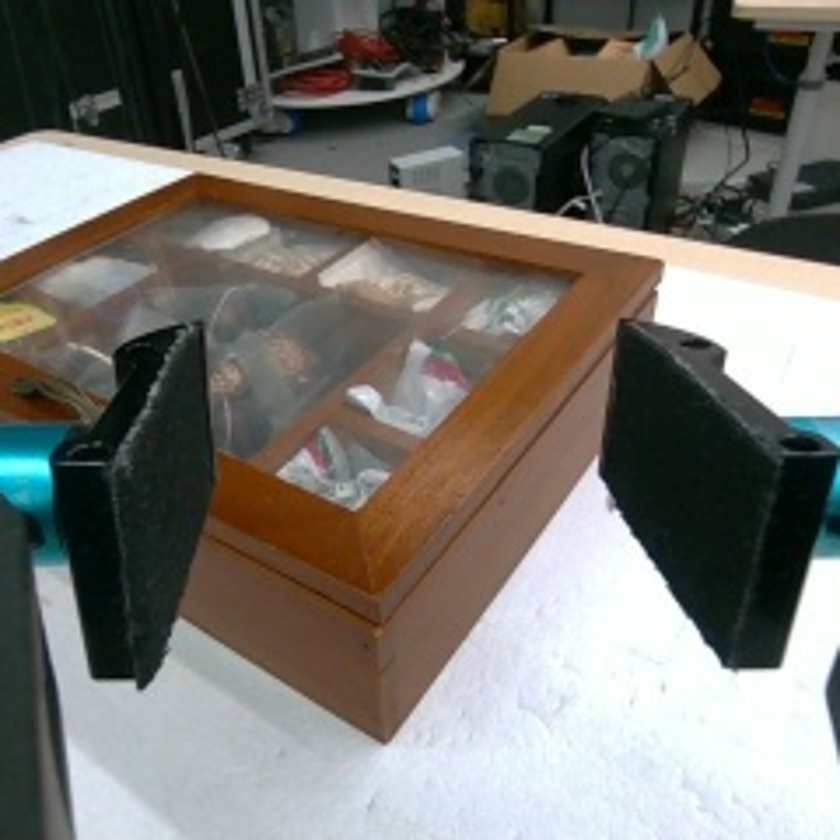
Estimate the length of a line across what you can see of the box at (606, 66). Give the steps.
Actual size ≈ 62.9 cm
Edge pixels: (496, 73), (709, 61)
Size in pixels = √((709 − 496)² + (73 − 61)²) = 213 px
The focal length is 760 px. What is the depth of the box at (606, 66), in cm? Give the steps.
Depth = focal length × actual size / size in pixels = 760 × 62.9 / 213 = 224.4 cm
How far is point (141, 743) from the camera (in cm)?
21.7
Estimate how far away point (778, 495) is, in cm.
7.3
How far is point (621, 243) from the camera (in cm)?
49.1
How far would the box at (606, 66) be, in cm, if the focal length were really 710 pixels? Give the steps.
Depth = focal length × actual size / size in pixels = 710 × 62.9 / 213 = 209.7 cm
